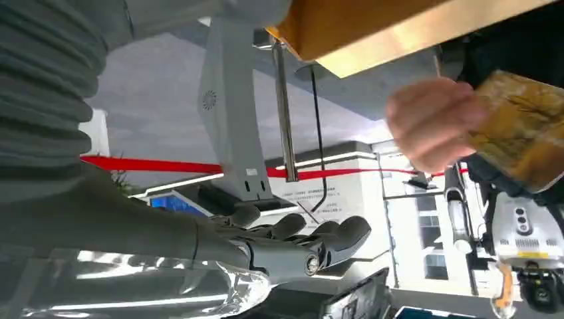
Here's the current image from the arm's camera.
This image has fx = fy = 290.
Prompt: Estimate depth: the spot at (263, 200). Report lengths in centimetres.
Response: 124

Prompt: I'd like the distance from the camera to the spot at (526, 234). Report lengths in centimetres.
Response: 137

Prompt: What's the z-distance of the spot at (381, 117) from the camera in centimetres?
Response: 394

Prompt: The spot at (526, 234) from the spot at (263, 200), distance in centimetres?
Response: 127

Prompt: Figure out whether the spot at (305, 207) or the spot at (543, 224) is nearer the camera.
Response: spot at (543, 224)

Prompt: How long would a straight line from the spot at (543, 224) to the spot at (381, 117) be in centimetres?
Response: 275

